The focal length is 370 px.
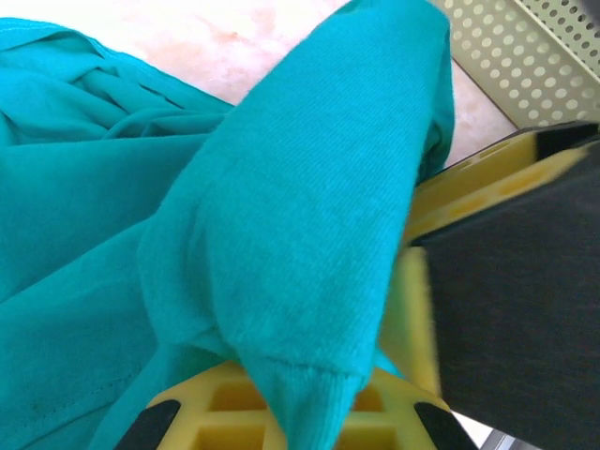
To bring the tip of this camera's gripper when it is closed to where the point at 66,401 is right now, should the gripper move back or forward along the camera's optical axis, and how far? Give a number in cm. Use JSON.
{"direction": "forward", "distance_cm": 5.5}

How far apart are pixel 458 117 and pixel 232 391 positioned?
38.3cm

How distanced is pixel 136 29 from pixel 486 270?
1.028 feet

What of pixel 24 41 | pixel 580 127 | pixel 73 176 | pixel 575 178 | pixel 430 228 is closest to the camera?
pixel 575 178

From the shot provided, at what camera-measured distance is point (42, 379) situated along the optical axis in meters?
0.15

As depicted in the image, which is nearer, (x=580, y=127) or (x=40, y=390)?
(x=580, y=127)

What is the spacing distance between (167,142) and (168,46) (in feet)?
0.49

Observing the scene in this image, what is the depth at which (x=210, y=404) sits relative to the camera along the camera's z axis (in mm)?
65

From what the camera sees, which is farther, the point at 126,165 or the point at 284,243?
the point at 126,165

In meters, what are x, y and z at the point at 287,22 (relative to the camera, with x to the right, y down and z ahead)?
(-0.006, -0.196, 0.349)

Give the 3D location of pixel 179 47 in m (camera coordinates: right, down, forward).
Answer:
(-0.091, -0.143, 0.290)

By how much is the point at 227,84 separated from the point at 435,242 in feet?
0.86

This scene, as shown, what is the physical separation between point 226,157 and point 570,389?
0.240 feet

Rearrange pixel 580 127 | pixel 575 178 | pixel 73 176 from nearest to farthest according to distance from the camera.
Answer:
pixel 575 178 < pixel 580 127 < pixel 73 176

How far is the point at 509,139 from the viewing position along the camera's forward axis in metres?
0.12

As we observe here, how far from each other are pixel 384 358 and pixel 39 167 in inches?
6.87

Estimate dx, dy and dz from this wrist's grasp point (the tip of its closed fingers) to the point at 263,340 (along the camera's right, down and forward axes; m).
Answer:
(-0.005, -0.017, -0.037)

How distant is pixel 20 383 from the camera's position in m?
0.15

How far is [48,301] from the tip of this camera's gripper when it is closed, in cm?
11.4

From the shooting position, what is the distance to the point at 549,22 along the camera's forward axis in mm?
335

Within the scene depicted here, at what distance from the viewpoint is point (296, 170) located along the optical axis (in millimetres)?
61

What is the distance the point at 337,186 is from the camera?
0.197 feet

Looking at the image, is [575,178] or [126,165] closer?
[575,178]

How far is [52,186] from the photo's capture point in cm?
17.2

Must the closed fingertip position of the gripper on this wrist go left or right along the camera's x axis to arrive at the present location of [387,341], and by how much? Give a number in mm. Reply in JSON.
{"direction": "right", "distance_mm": 20}

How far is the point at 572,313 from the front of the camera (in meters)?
0.06

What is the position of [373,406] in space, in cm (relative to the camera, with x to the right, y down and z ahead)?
(1.5, 3.3, 6.9)
